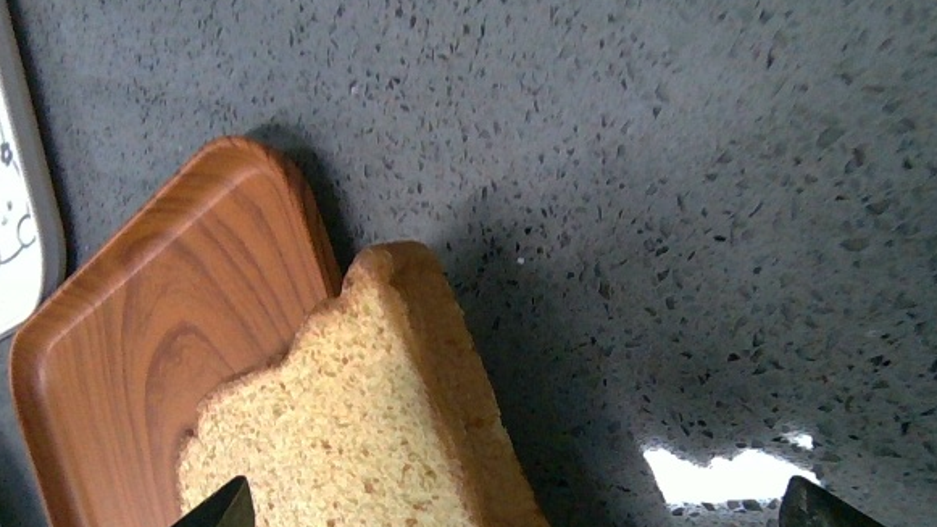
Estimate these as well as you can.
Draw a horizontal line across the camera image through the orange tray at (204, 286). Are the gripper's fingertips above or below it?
below
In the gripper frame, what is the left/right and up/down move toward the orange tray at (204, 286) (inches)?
3.7 in left and 0.9 in down
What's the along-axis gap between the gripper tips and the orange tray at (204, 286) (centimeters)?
12.6 cm
